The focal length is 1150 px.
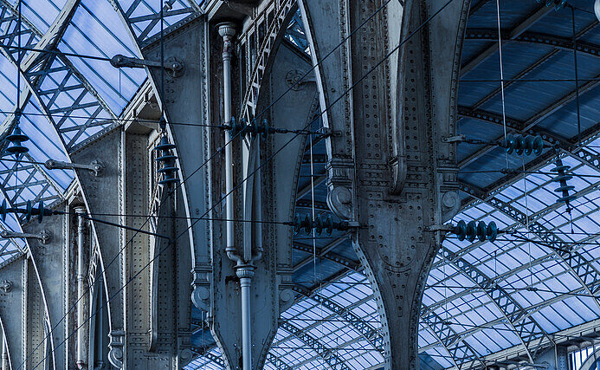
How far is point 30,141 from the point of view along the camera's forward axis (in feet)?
135

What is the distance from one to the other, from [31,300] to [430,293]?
22.5 m

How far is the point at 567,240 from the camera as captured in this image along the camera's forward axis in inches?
2038

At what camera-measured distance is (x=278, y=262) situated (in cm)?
2585

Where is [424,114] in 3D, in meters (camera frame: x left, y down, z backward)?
(-1.88, -1.06, -17.28)

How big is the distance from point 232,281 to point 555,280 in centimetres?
3167

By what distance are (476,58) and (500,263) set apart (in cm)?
2159

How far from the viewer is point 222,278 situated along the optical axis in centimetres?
2601

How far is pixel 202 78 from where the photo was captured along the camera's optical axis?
28.0 meters

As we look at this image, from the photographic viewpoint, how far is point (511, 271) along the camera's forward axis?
55.6 meters

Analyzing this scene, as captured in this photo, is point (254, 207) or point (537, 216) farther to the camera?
point (537, 216)

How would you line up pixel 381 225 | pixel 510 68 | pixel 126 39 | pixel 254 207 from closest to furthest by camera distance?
pixel 381 225
pixel 254 207
pixel 126 39
pixel 510 68

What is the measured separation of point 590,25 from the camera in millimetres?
34903

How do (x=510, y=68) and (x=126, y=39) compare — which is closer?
(x=126, y=39)

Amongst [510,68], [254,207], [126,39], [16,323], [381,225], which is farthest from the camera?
[16,323]

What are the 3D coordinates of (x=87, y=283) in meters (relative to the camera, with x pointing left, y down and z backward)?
(7.59, 3.52, -41.14)

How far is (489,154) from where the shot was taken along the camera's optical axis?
150 feet

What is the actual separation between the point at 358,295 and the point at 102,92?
3218 cm

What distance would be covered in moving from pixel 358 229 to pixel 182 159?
37.6ft

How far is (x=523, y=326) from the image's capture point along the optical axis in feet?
192

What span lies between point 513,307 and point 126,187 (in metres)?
28.9

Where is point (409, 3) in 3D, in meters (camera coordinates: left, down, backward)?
(-1.60, -2.64, -16.71)

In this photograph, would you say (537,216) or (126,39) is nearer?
(126,39)
